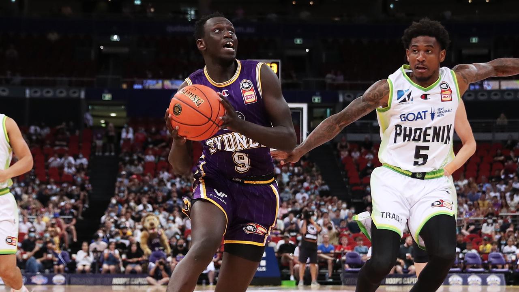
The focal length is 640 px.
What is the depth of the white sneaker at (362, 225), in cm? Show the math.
Edges: (352, 216), (370, 240)
Physical size across the line of sight ≈ 25.3 cm
Size in the image = √((370 − 352)² + (240 − 216)²) = 30 px
Distance = focal length × physical size ÷ size in the image = 640 × 25.3 ÷ 30 = 539.7 cm
